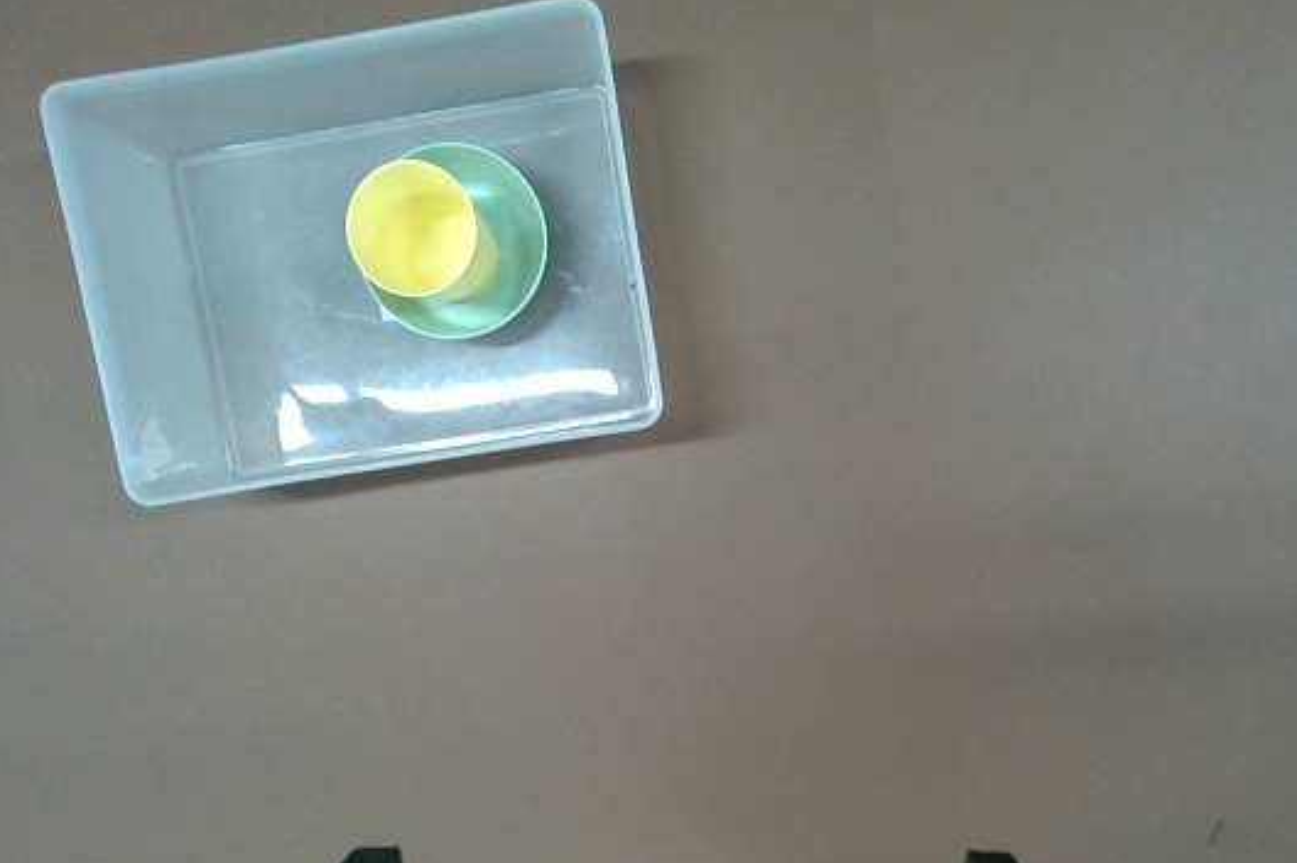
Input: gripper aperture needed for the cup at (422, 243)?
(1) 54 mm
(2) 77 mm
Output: (2) 77 mm
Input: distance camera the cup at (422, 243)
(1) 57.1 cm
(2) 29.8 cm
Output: (1) 57.1 cm
